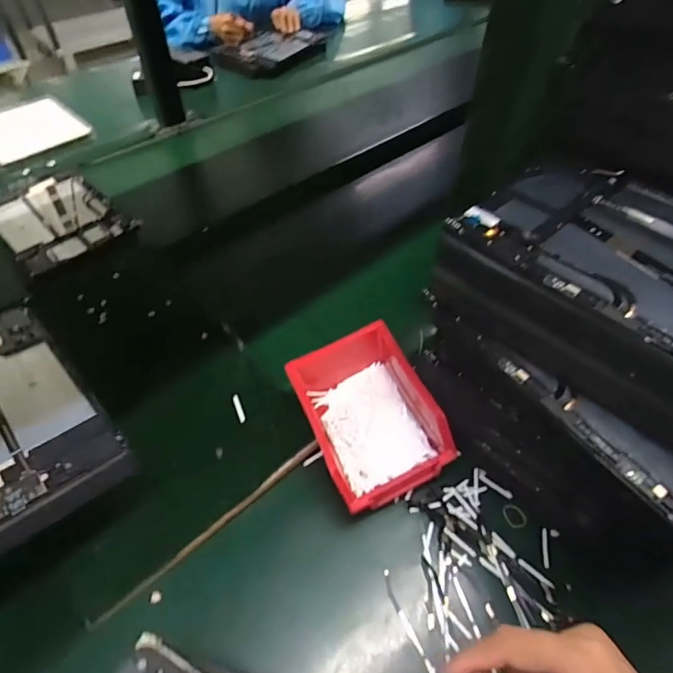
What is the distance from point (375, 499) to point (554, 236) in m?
0.258

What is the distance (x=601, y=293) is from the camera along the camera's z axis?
0.894 ft

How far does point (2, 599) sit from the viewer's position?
378 mm

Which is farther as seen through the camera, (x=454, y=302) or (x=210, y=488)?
(x=210, y=488)

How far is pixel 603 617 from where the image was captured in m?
0.430

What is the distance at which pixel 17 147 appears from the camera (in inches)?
33.61

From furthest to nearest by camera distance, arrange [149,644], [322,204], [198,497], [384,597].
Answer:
[322,204] → [198,497] → [384,597] → [149,644]

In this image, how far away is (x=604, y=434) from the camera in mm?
281

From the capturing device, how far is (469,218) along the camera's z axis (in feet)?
1.059

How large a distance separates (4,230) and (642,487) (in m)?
0.806

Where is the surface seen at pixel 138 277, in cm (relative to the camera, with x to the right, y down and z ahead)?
(-26.0, -7.9, 61.7)

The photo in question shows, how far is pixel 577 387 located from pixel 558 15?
0.243 metres

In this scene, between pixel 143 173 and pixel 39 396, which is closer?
pixel 39 396

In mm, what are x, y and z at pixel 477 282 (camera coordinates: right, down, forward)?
(96, -38, 313)

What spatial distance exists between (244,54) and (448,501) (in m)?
1.082

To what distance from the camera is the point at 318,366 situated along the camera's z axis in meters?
0.487

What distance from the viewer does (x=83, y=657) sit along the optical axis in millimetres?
384

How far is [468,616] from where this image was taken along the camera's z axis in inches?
15.18

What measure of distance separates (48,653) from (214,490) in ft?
0.527

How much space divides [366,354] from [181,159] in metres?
0.675

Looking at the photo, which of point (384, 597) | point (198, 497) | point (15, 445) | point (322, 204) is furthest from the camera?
point (322, 204)

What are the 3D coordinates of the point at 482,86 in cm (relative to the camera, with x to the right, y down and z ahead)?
(11.3, -19.4, 34.5)

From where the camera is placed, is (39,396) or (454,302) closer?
(454,302)
